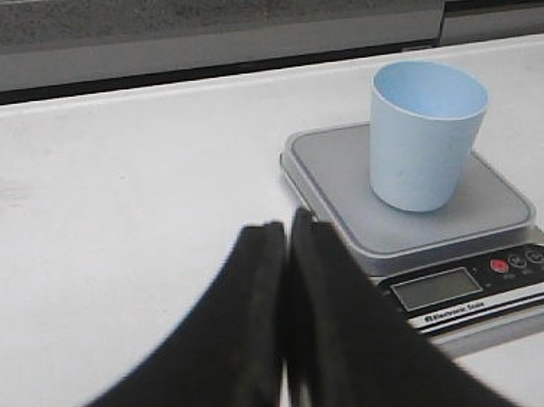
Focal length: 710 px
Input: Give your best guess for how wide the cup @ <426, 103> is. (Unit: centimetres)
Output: about 6.7 centimetres
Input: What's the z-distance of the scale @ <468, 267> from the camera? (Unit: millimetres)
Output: about 457 millimetres
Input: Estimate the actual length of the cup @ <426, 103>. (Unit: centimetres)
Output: about 10.2 centimetres
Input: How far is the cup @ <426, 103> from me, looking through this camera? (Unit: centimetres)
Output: about 49.5 centimetres
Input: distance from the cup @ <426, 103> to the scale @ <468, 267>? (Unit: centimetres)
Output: about 11.4 centimetres
